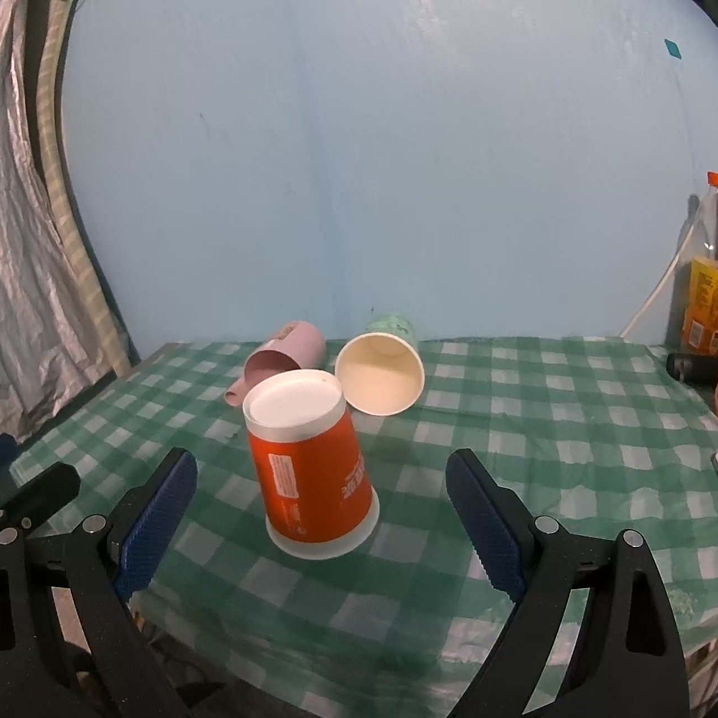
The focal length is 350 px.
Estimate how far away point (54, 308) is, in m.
0.542
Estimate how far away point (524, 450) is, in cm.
25.5
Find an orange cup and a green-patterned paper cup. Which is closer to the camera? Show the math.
Orange cup: at (311, 474), depth: about 18.2 cm
Green-patterned paper cup: at (384, 365), depth: about 37.8 cm
Compare the depths: 18.2 < 37.8
Closer: orange cup
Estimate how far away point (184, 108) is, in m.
0.402
